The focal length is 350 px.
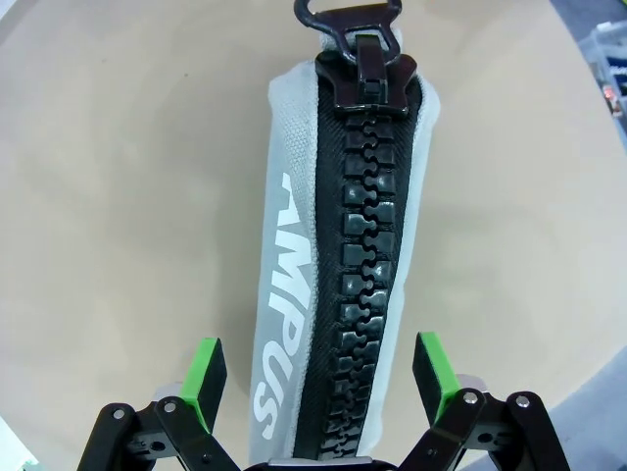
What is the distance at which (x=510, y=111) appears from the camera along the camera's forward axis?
173 millimetres

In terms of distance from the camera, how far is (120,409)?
0.087 m

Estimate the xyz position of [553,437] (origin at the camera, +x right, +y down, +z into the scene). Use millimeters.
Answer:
(64, 52, 70)

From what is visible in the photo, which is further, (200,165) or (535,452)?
(200,165)

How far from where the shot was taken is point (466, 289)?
0.194 metres

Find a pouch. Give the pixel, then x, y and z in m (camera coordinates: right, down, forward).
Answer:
[283,294], at (-0.014, 0.025, 0.167)

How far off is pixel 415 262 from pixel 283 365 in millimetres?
90

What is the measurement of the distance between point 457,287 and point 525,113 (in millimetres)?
111

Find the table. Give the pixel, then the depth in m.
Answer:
(108,147), 0.180 m

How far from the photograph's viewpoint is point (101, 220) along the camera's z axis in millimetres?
189

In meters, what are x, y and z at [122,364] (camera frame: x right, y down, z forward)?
(-0.130, 0.083, 0.209)

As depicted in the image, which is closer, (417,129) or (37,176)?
(417,129)

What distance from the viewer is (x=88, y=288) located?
0.199 metres

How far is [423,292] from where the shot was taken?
195 millimetres

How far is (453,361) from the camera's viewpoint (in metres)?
0.204

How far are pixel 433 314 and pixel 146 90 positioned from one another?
210 millimetres

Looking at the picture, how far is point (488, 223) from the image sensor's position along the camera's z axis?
18.6 centimetres

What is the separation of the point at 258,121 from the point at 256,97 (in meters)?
0.013

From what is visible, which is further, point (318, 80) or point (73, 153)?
point (73, 153)
